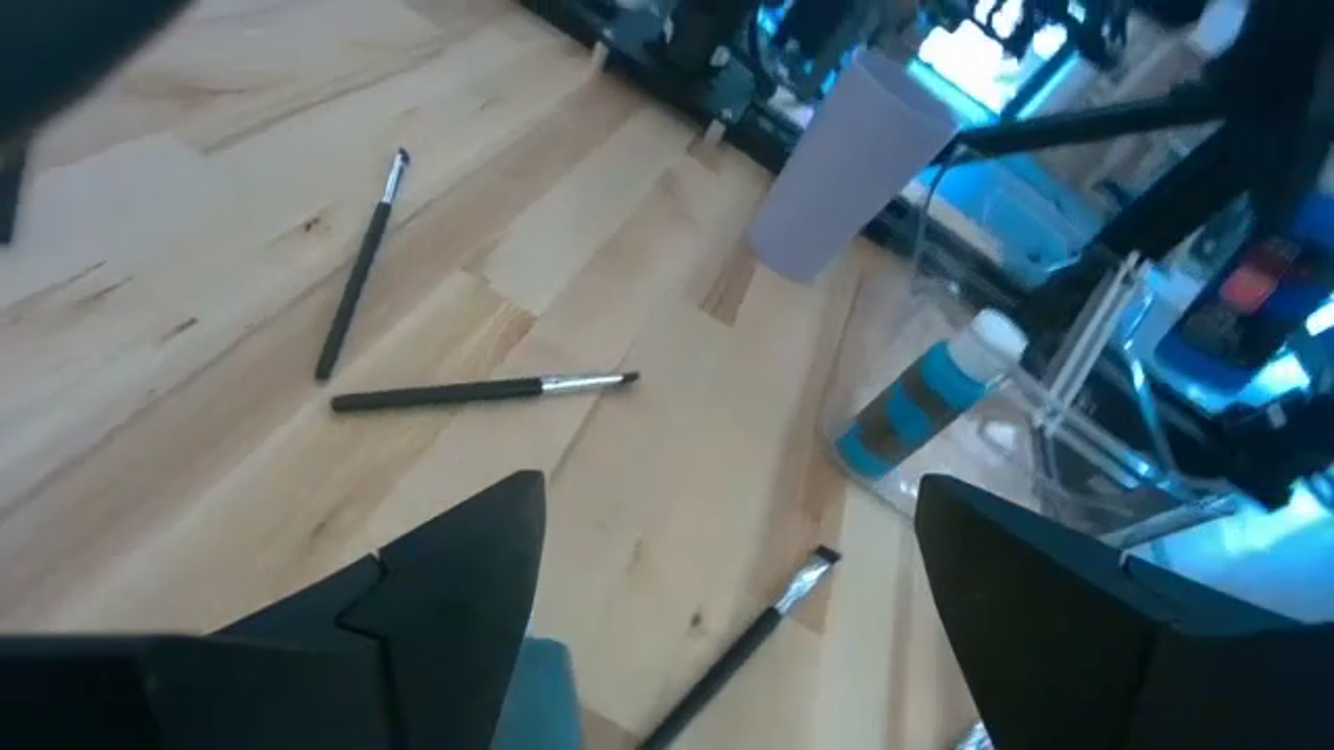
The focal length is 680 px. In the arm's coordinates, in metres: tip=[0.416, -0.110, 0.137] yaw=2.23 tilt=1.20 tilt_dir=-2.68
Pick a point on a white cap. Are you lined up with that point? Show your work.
White cap: at (989, 344)
Spot straight below the gripper: (528, 709)
Error right in the picture: about 0.163 m
Error up in the picture: about 0.160 m
Picture right, in the arm's axes = (cos(yaw), sin(yaw)) = (cos(2.23), sin(2.23)) = (-0.612, 0.790)
Picture up, in the arm's axes = (-sin(yaw), cos(yaw)) = (-0.790, -0.612)
Move = error right * picture right + error up * picture up = 0.163 * (-0.612, 0.790) + 0.160 * (-0.790, -0.612) = (-0.226, 0.031) m
Target = tip + move = (0.416, -0.110) + (-0.226, 0.031) = (0.190, -0.079) m
Distance to move = sqrt((-0.226)^2 + 0.031^2) = 0.228 m
Lined up (within 0.02 m)? 0.228 >= 0.02, so no
